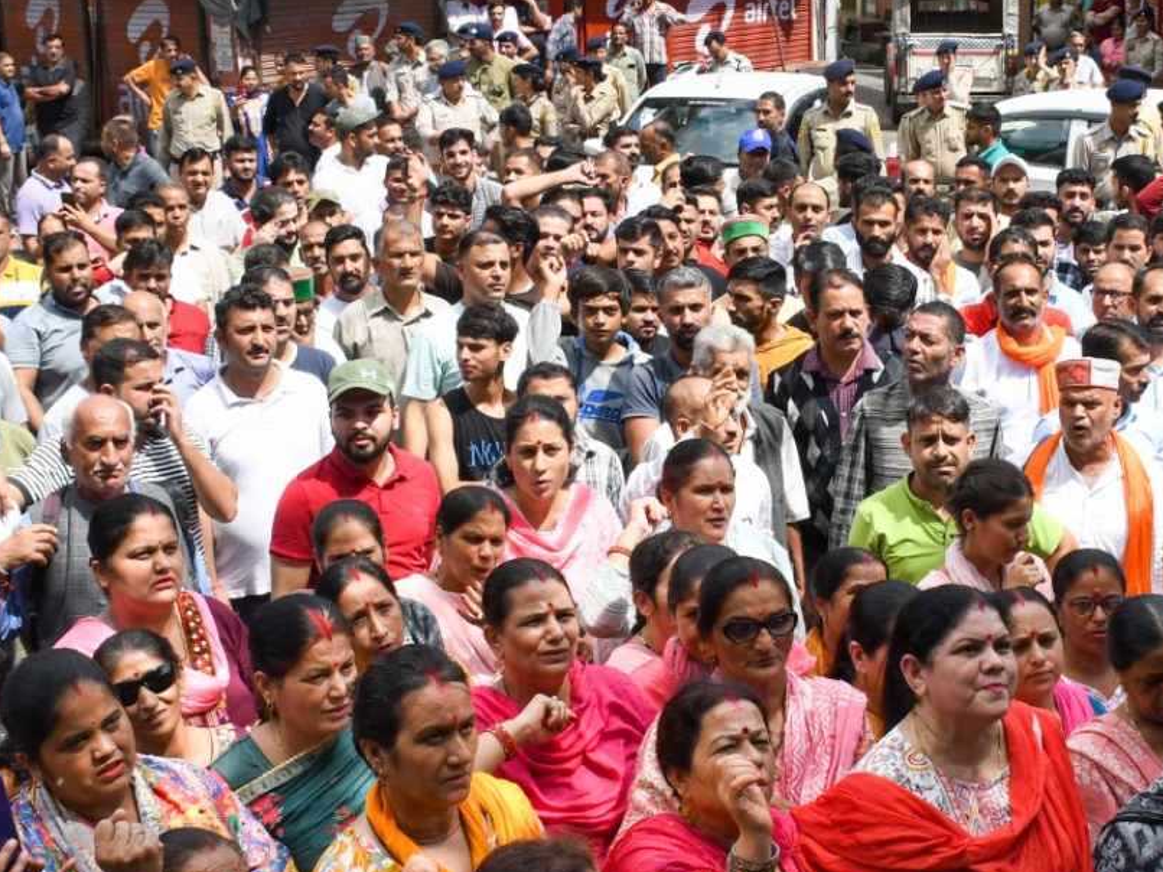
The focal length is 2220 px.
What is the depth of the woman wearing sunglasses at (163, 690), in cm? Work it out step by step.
Edge pixels: (106, 638), (208, 765)
Actual size: about 34.6 cm
Apparent size = sqrt((208 - 106)^2 + (765 - 638)^2) = 163 px
Depth = focal length * actual size / apparent size = 2220 * 34.6 / 163 = 471.2 cm
